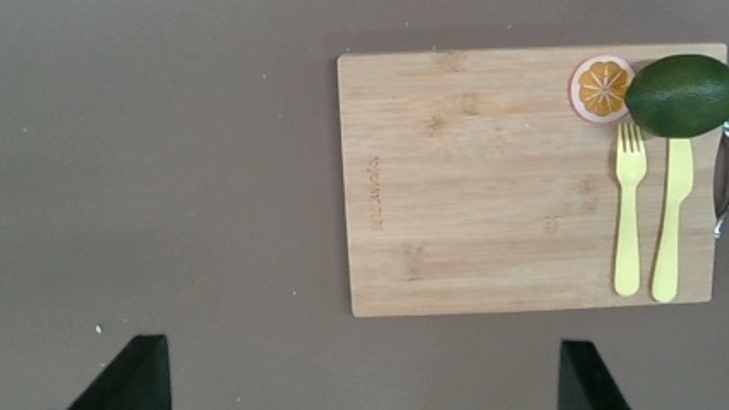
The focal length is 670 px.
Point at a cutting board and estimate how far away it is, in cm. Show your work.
Location: (484, 192)
Endpoints: (531, 49), (542, 310)
Span in pixels = √((542 − 531)² + (310 − 49)²) = 261 px
Actual span ≈ 23.7 cm
Distance = focal length × actual span ÷ span in pixels = 670 × 23.7 ÷ 261 = 60.8 cm
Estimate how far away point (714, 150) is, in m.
0.573
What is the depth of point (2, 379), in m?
0.625
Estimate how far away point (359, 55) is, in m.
0.556
